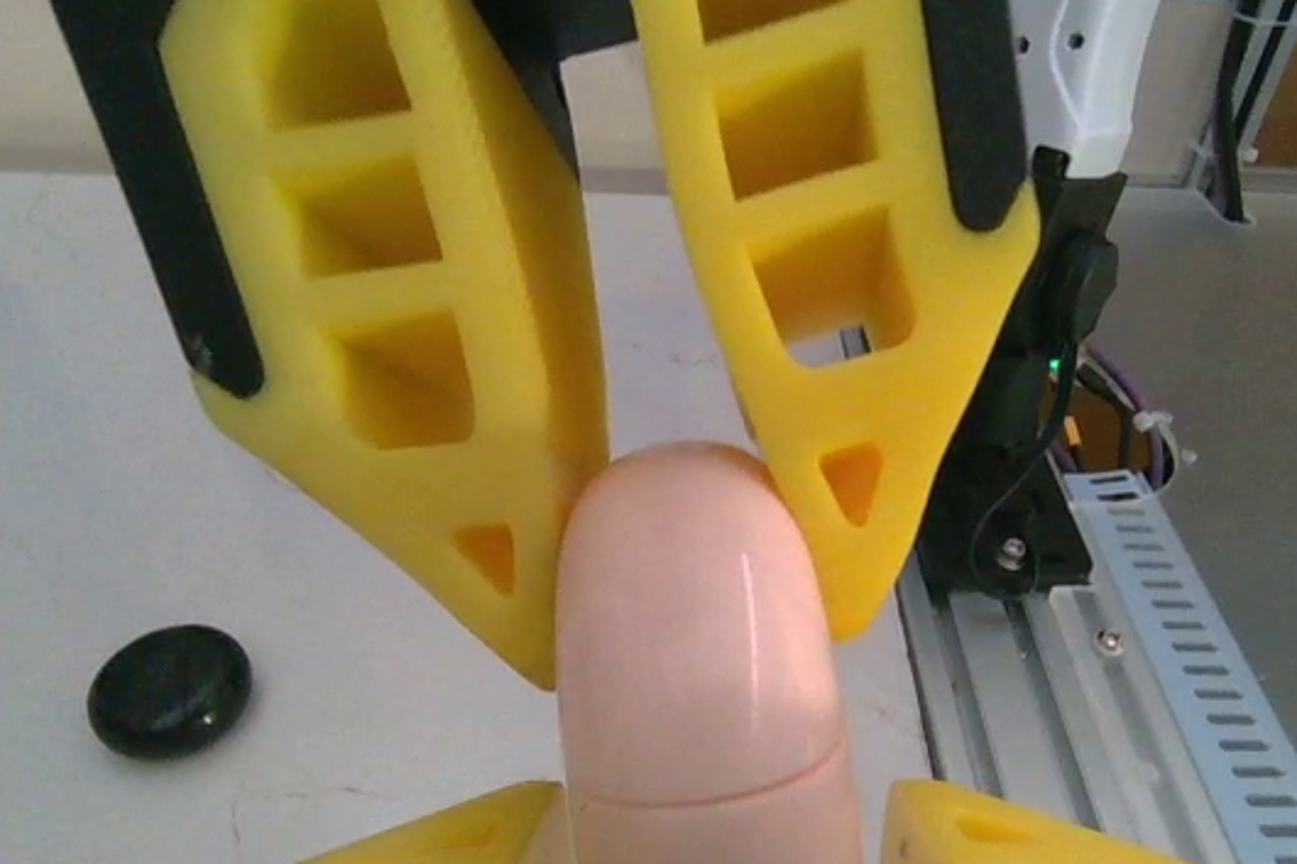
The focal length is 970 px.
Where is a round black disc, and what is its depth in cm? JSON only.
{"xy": [170, 691], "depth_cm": 31.4}
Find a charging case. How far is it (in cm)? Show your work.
Location: (708, 720)
Endpoints: (566, 771), (847, 731)
Size in pixels = √((847 − 566)² + (771 − 731)²) = 284 px
True size ≈ 2.1 cm
Depth = focal length × true size ÷ size in pixels = 970 × 2.1 ÷ 284 = 7.2 cm
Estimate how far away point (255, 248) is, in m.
0.069
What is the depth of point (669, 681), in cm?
6.6
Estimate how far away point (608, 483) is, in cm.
7.5
